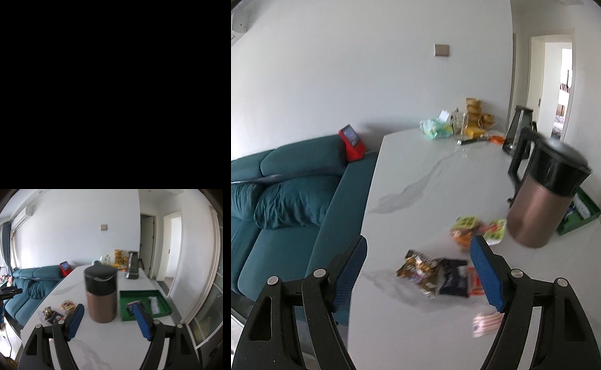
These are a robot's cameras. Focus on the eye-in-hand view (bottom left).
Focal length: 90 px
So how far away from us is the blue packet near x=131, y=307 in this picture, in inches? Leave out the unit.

16.4

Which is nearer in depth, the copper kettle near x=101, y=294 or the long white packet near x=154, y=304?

copper kettle

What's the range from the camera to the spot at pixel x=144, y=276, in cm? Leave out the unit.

81.7

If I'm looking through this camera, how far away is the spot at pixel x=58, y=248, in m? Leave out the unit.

1.121

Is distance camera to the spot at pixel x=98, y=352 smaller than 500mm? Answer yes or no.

yes

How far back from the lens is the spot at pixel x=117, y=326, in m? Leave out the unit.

0.353

